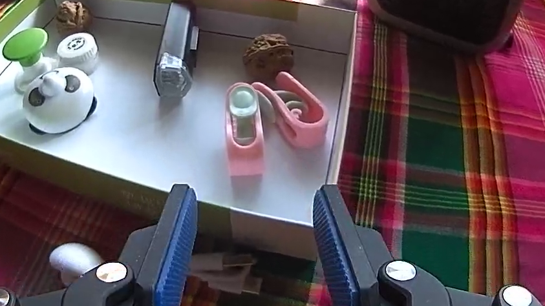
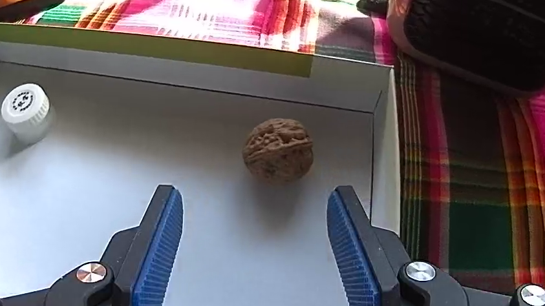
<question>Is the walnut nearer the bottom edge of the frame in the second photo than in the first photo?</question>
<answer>yes</answer>
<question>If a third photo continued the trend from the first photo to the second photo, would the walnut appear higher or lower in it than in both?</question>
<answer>lower</answer>
